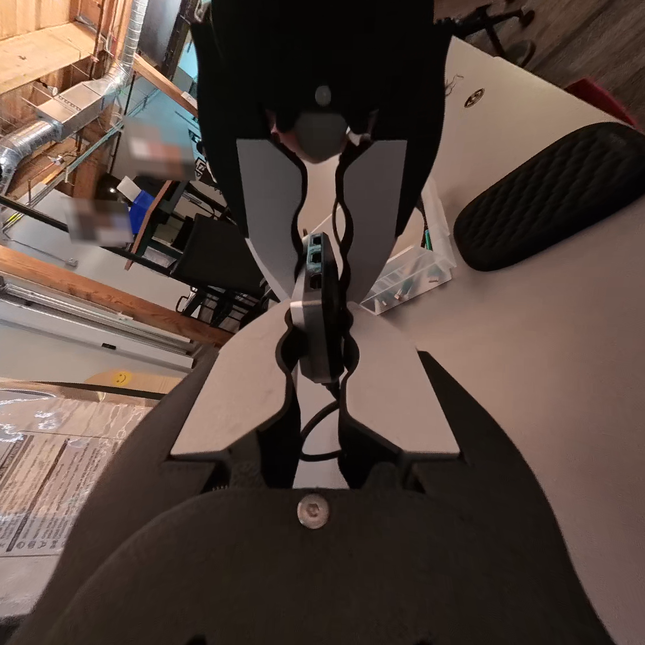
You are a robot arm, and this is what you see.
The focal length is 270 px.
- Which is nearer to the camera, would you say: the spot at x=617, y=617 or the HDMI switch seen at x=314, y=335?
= HDMI switch seen at x=314, y=335
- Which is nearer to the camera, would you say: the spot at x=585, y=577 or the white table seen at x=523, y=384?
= spot at x=585, y=577
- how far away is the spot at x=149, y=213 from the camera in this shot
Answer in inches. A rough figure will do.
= 80
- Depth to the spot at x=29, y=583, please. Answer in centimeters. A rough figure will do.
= 29
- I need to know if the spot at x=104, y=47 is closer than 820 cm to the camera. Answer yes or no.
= yes
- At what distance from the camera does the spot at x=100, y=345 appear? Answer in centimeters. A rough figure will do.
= 348
